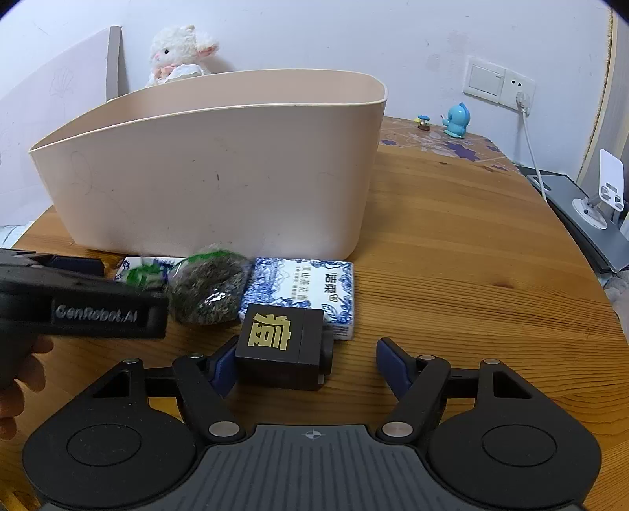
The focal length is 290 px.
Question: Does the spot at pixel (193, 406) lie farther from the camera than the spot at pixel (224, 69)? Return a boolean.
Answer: False

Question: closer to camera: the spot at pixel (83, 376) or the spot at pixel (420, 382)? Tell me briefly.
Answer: The spot at pixel (420, 382).

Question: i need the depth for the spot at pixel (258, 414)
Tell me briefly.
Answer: Somewhere near 13.0 centimetres.

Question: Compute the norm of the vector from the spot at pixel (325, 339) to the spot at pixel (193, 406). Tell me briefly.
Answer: ~7.0 centimetres

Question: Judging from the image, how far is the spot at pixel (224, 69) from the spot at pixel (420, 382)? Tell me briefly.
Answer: Around 64.1 centimetres.

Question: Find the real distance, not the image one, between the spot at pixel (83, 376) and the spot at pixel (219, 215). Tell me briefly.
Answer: About 13.4 centimetres apart.

